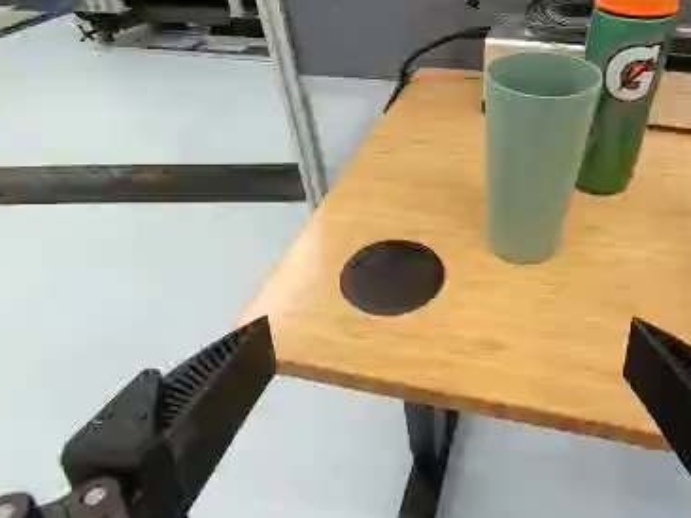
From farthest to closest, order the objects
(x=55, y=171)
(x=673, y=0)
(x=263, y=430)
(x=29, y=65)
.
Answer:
(x=29, y=65) > (x=55, y=171) > (x=263, y=430) > (x=673, y=0)

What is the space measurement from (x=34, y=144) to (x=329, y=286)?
7.916ft

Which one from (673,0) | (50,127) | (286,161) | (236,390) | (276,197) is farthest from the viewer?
(50,127)

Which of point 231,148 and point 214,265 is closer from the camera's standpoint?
point 214,265

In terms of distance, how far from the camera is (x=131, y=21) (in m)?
3.17

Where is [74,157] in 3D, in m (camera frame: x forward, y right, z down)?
(2.195, -1.124, -0.442)

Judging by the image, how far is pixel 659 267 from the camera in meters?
0.35

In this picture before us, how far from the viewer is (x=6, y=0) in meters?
4.71

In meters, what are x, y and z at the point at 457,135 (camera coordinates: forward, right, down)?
(0.578, 0.149, -0.167)

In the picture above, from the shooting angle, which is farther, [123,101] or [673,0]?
[123,101]

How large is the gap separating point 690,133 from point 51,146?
251.9 centimetres

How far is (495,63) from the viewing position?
1.075ft

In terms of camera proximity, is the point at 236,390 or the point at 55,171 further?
the point at 55,171

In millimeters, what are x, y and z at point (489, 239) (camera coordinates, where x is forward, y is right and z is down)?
(402, 134, -18)

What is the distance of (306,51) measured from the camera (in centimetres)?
89.3

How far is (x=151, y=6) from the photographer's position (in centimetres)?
305.3

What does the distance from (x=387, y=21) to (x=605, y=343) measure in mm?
691

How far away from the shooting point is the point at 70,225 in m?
1.82

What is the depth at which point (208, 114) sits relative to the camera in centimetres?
236.4

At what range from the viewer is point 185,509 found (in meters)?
0.14

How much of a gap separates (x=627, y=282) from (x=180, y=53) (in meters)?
3.33

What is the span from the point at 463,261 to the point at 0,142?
8.649 feet

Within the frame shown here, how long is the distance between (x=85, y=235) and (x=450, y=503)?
1484 mm
